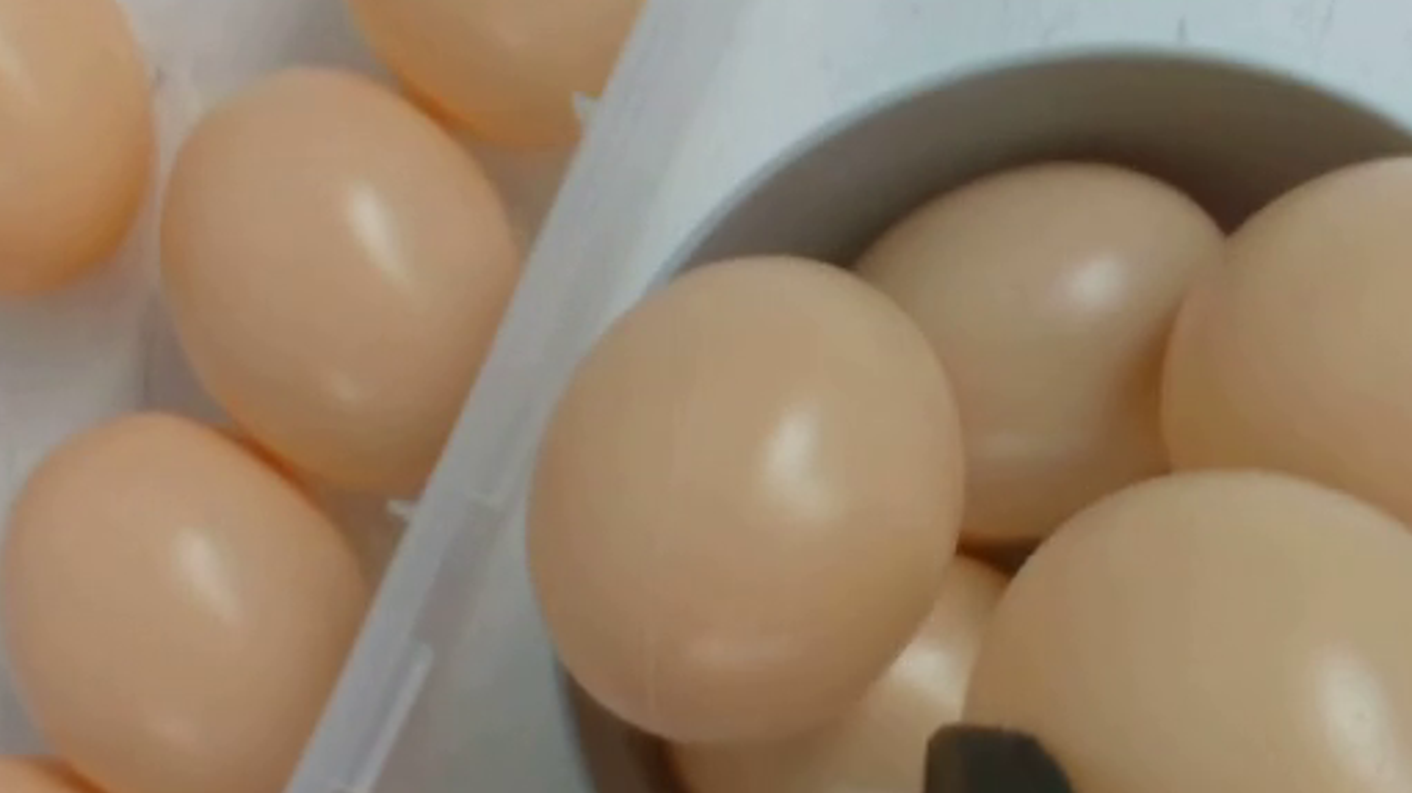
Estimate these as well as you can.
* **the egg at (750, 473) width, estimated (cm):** 4.3
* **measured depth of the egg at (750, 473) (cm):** 15.8
